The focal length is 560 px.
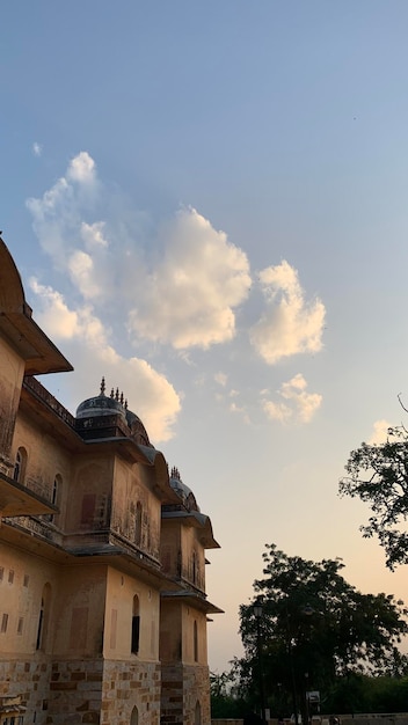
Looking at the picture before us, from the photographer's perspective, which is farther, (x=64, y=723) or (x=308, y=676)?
(x=308, y=676)

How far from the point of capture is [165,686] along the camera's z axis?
72.1ft

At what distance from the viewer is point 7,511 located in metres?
10.9

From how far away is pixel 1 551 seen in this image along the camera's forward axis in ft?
43.3

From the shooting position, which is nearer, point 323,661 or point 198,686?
point 198,686

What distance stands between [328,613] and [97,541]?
20.6 metres

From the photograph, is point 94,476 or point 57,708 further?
point 94,476

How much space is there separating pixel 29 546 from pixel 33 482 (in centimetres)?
177

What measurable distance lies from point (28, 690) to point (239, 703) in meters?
32.2

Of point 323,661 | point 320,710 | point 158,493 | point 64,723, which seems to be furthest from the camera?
point 320,710

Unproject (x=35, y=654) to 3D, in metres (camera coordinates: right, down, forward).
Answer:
(-4.22, 7.33, 14.09)

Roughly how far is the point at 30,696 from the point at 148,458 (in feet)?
25.2

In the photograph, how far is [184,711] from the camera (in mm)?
21281

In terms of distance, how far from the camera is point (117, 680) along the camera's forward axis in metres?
15.3

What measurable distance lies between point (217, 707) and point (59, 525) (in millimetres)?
35442

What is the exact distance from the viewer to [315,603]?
31.8m

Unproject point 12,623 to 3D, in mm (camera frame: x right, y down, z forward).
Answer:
(-4512, 6148, 13227)

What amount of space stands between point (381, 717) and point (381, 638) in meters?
4.86

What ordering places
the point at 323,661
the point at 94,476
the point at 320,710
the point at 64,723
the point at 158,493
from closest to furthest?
the point at 64,723 < the point at 94,476 < the point at 158,493 < the point at 323,661 < the point at 320,710

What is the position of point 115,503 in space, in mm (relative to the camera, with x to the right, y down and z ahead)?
(-2698, 4285, 17109)

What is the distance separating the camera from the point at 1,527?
12656 millimetres

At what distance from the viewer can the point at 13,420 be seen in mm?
11125

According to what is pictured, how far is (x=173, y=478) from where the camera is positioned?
92.3ft
